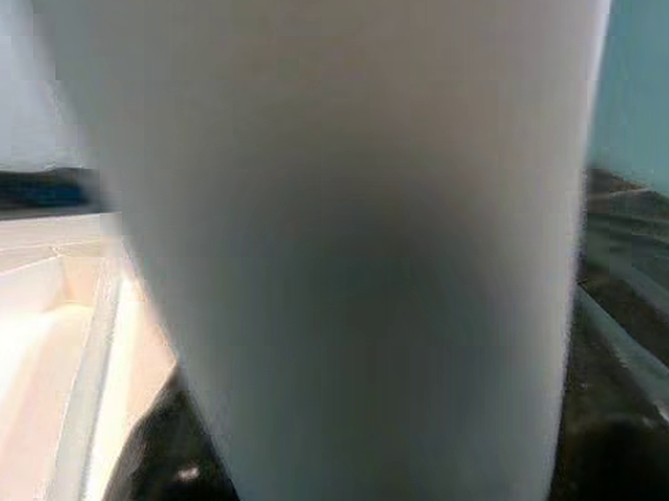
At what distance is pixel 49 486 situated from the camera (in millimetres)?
193

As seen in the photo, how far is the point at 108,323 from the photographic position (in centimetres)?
29.0

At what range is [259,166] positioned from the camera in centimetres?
5.1

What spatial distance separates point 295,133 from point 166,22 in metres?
0.015

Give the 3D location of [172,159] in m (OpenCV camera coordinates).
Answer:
(-0.016, -0.009, 0.054)

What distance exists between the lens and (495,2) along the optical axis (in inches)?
1.90

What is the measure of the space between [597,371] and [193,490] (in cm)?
4.5

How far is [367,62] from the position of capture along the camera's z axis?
4.7cm

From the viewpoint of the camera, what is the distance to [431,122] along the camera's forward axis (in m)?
0.050

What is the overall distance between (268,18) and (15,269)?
1.078ft

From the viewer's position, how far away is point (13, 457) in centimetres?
21.9

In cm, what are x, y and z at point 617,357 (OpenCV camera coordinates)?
(3.2, 1.2, 6.4)

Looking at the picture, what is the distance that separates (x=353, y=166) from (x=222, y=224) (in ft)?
0.047

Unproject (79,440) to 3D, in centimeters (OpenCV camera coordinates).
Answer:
(-9.9, 7.4, 21.8)

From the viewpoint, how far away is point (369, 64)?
4.7cm

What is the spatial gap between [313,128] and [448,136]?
0.041 ft

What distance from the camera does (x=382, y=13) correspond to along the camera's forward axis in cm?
4.6
